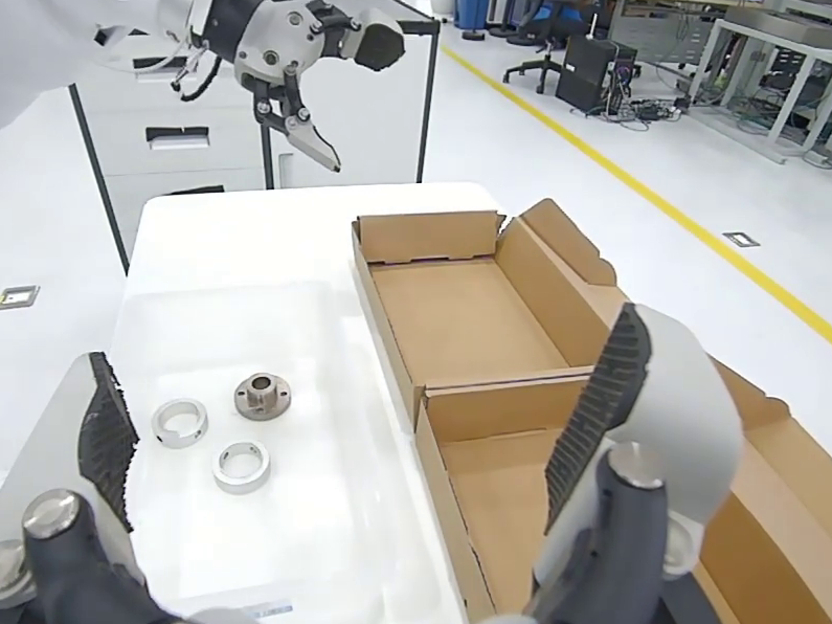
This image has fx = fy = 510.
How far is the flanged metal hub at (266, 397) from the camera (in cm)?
49.2
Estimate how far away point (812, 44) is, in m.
2.952
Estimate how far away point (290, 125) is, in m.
0.401
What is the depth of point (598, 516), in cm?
7.5
